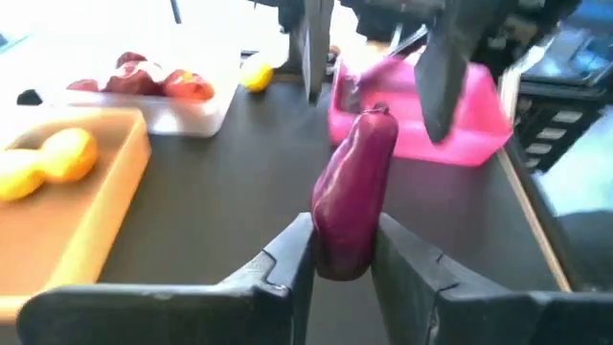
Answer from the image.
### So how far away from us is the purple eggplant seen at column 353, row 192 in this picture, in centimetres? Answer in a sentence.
The depth of the purple eggplant seen at column 353, row 192 is 9.3 centimeters.

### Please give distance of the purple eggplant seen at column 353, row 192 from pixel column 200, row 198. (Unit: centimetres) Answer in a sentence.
A string stretched from the purple eggplant seen at column 353, row 192 to pixel column 200, row 198 would measure 35.7 centimeters.

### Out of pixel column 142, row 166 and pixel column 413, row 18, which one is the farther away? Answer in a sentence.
When pixel column 142, row 166 and pixel column 413, row 18 are compared by camera distance, the farther is pixel column 142, row 166.

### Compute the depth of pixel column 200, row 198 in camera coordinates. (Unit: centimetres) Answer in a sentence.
From where the picture was taken, pixel column 200, row 198 is about 41.2 centimeters away.

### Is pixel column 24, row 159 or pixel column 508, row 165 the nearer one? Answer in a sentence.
Of pixel column 24, row 159 and pixel column 508, row 165, the one in front from the camera's view is pixel column 24, row 159.

